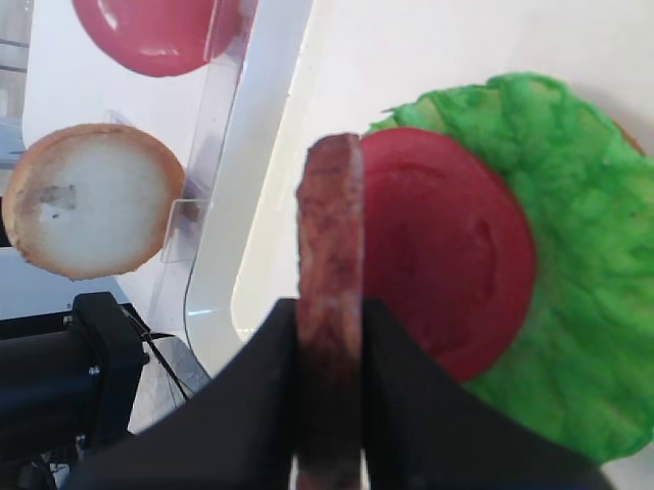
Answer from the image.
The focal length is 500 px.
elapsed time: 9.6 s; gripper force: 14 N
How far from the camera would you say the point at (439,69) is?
18.4 cm
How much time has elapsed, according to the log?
9.6 s
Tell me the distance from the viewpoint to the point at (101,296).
46.5 cm
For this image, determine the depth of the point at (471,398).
7.6 cm
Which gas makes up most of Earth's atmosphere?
Nitrogen makes up most of Earth's atmosphere.
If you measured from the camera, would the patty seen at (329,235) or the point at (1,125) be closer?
the patty seen at (329,235)
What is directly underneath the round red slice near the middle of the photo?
the green lettuce
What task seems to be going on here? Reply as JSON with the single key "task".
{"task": "assembling a toy sandwich or burger"}
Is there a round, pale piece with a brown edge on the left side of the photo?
Yes, a round pale piece with a brown edge is on the left side.
